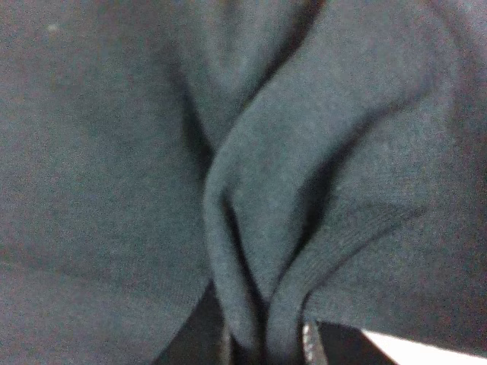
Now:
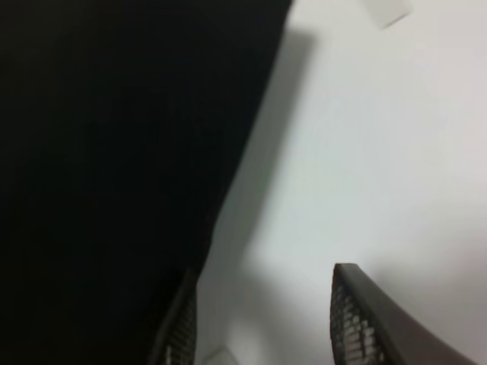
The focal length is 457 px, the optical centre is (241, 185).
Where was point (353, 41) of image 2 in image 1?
out of view
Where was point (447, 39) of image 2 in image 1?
out of view
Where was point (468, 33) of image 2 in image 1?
out of view
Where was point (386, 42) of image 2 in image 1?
out of view
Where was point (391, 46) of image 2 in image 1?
out of view
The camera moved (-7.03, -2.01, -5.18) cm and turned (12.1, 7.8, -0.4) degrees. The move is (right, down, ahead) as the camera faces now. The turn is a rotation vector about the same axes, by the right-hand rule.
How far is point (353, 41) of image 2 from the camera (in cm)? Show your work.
Same point in image 1: out of view, so can't triangulate
Depth by eye ~ 13.4 cm
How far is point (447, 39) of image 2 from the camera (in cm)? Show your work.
Same point in image 1: out of view, so can't triangulate
Depth by eye ~ 13.7 cm
